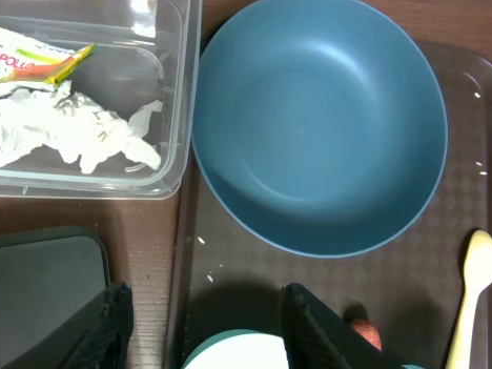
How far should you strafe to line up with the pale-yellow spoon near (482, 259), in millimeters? 249 millimeters to the right, more or less.
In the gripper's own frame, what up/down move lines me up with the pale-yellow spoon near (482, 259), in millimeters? Move 124 millimeters down.
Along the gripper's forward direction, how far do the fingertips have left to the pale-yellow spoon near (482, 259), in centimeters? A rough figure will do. Approx. 17 centimeters.
